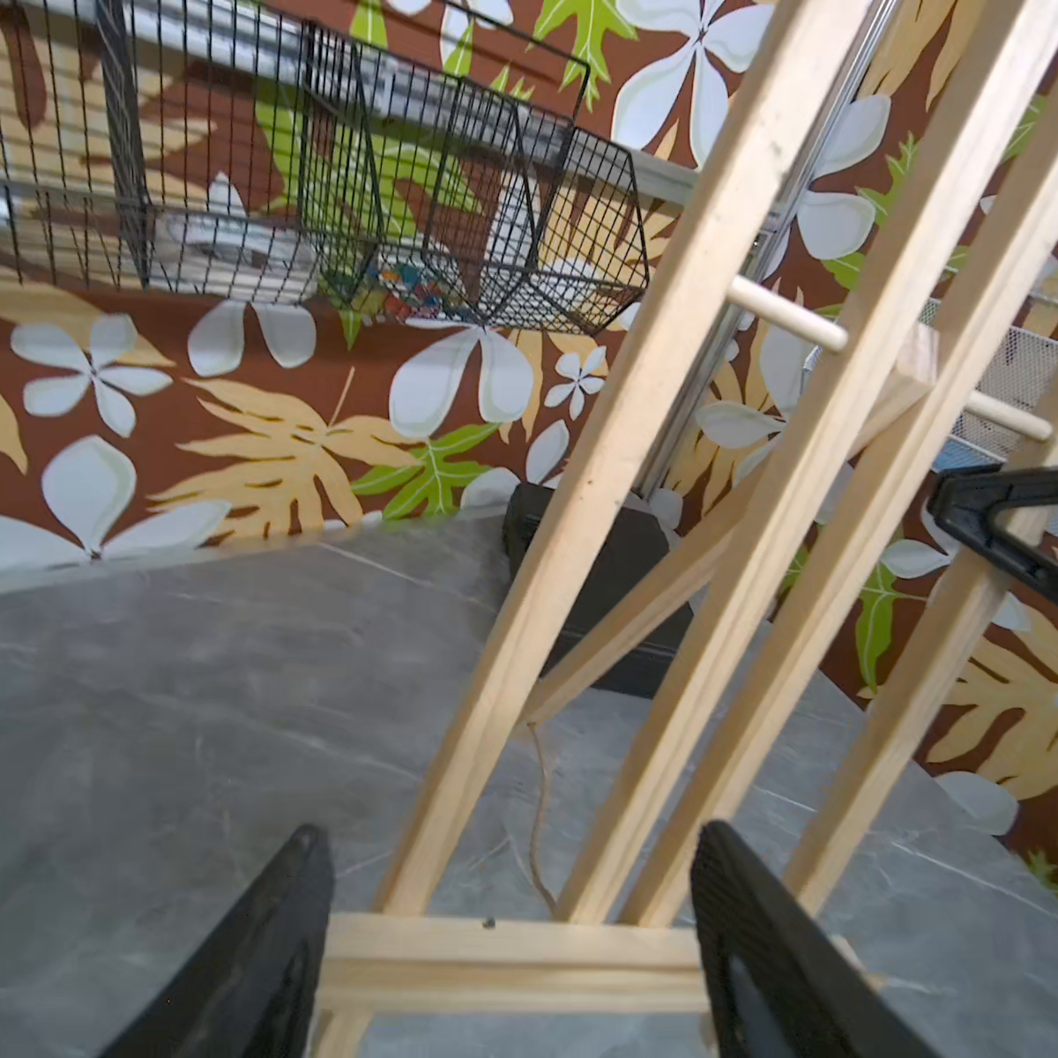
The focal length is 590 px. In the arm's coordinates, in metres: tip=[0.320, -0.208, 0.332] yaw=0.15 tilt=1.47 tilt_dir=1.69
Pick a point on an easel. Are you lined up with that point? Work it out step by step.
Easel: pixel (894, 380)
Going straight down, the gripper lands: below the picture
Gap right in the picture ≈ 0.086 m
Gap up in the picture ≈ 0.098 m
Picture right, in the arm's axes = (cos(yaw), sin(yaw)) = (cos(0.15), sin(0.15)) = (0.989, 0.149)
Picture up, in the arm's axes = (-sin(yaw), cos(yaw)) = (-0.149, 0.989)
Move = gap right × picture right + gap up × picture up = 0.086 × (0.989, 0.149) + 0.098 × (-0.149, 0.989) = (0.070, 0.110) m
New position = tip + move = (0.320, -0.208) + (0.070, 0.110) = (0.390, -0.098) m
Distance to move = √(0.070² + 0.110²) = 0.130 m
Lined up (within 0.02 m)? 0.130 ≥ 0.02, so no
